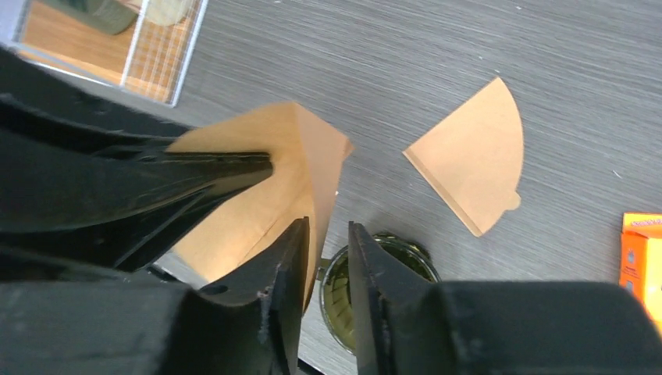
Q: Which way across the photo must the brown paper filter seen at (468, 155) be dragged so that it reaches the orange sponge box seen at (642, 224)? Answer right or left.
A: right
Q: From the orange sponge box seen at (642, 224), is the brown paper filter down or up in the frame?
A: up
